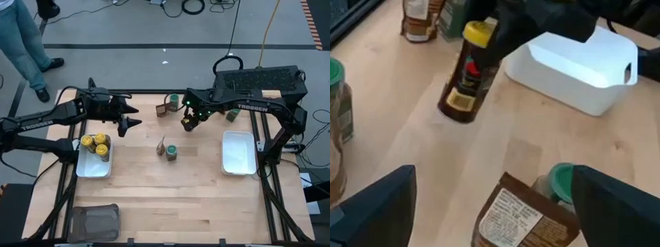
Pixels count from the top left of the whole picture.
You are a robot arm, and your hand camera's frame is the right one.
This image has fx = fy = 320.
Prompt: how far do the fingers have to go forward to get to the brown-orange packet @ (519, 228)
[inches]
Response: 5.3 in.

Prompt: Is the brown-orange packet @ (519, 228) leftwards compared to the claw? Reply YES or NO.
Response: NO.

